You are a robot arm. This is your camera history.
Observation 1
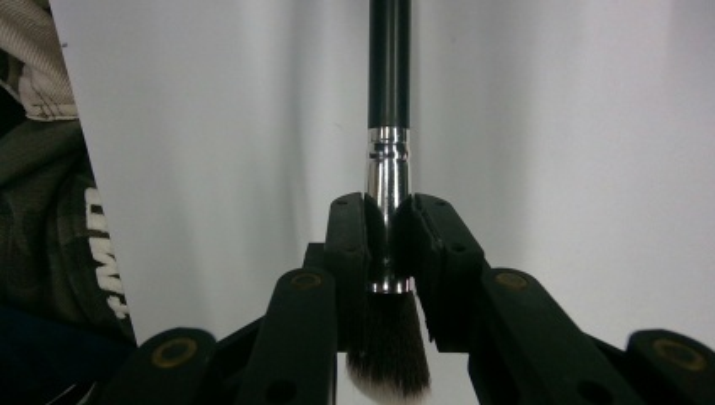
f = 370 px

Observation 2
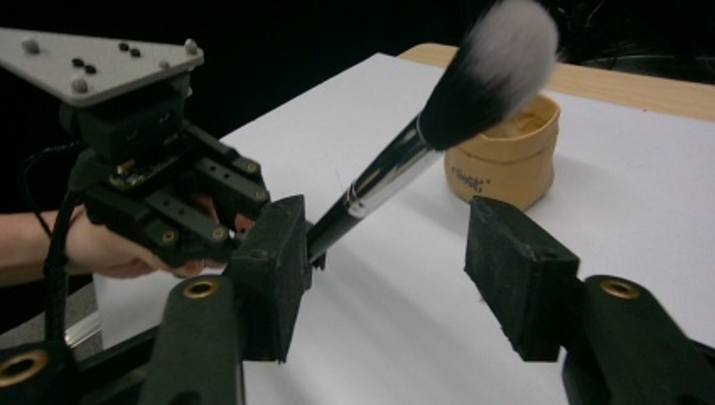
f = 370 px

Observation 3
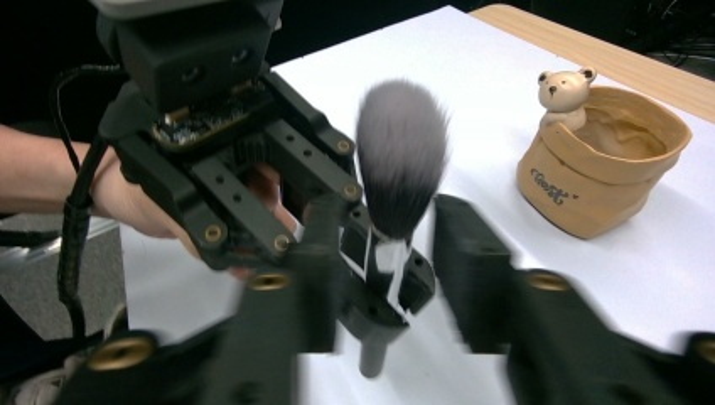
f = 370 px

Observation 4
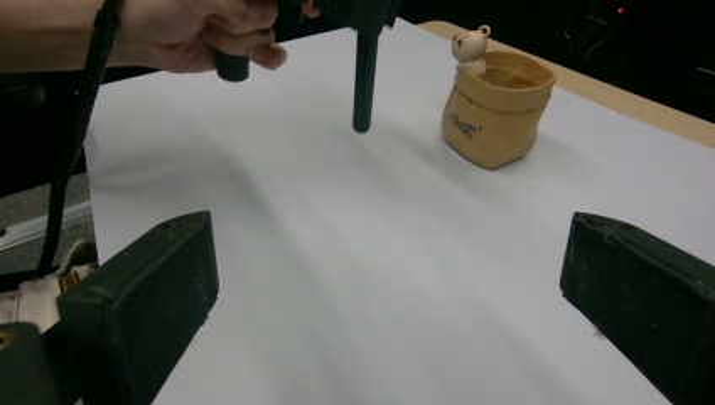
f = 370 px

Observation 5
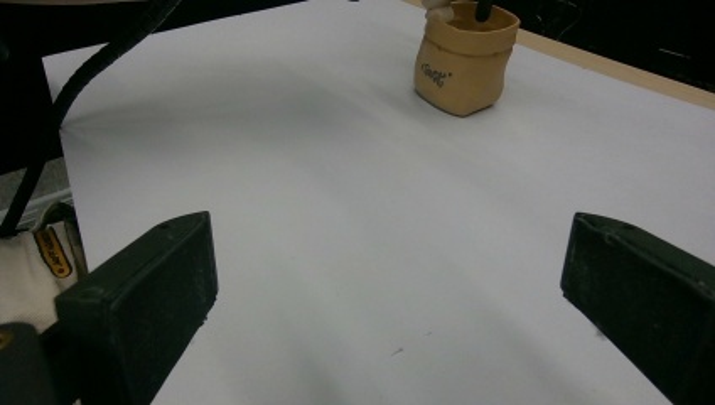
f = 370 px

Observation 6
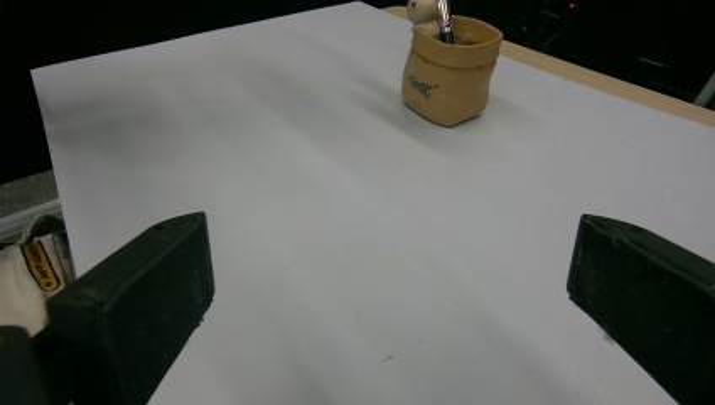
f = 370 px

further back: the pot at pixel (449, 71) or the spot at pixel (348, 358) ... The pot at pixel (449, 71)
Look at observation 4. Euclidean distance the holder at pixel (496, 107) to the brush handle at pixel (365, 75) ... 0.127m
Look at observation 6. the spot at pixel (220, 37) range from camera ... 0.519m
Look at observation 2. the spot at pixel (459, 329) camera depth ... 0.230m
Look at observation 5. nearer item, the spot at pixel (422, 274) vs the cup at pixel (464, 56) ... The spot at pixel (422, 274)
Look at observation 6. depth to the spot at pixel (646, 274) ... 0.068m
